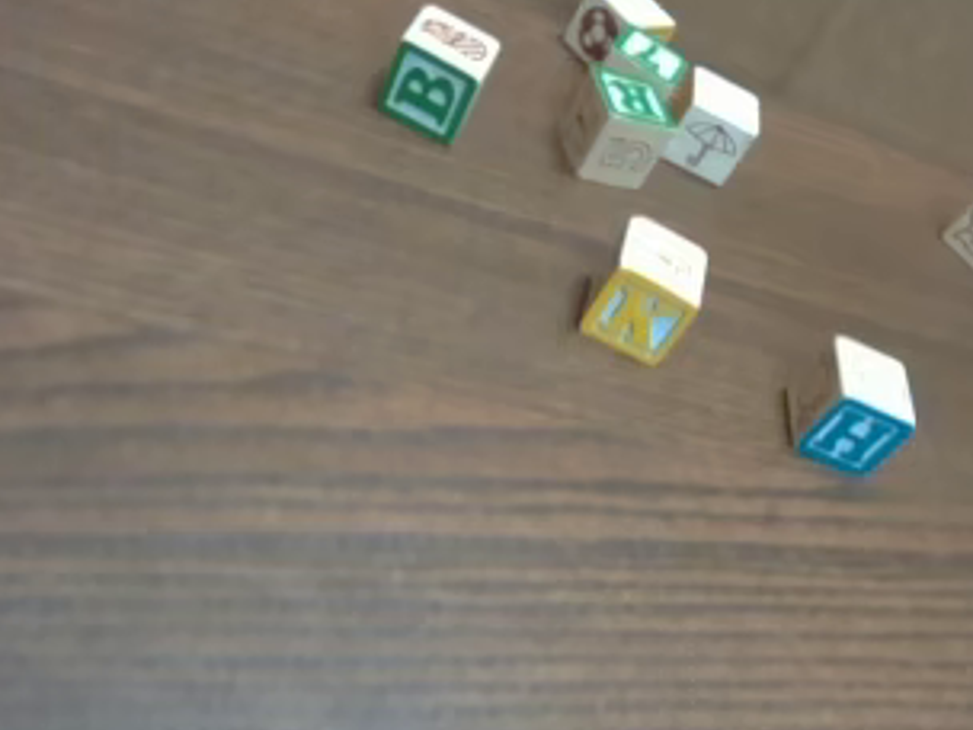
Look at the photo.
Query: Could you tell me whether the green-faced cube near <446, 56> would fit into a gap 1 centimeter wide?
Result: no
Query: Check whether the white cube near <718, 110> measures more than 2 centimeters from side to side.
Result: yes
Query: What's the overall length of the green-faced cube near <446, 56>? Answer in a sentence.
Result: At its longest, the green-faced cube near <446, 56> measures roughly 4.1 centimeters.
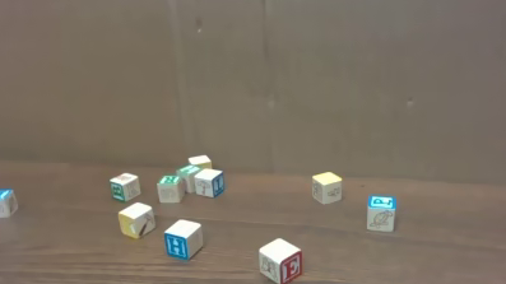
Query: Could you tell me whether the cream cube near <182, 234> would fit into a gap 2.6 centimeters wide?
Result: no
